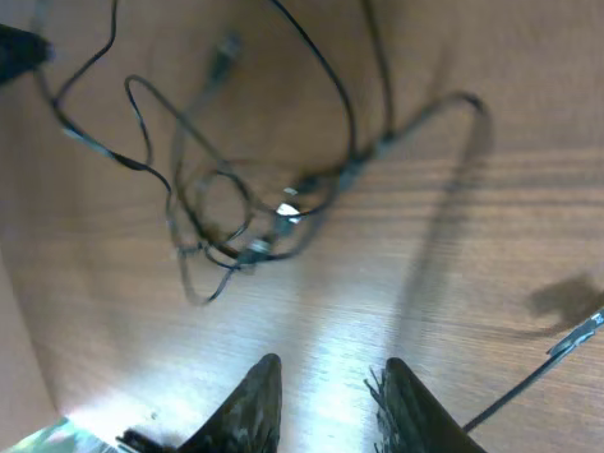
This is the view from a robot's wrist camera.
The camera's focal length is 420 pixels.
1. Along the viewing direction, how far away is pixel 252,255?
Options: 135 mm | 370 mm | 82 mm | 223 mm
370 mm
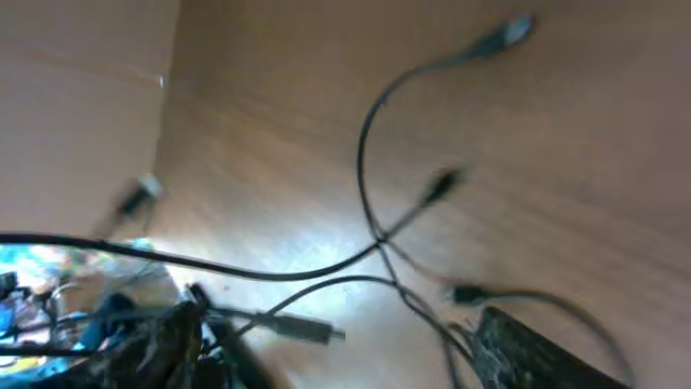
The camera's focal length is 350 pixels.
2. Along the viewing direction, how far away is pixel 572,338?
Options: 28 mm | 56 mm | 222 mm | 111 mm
222 mm
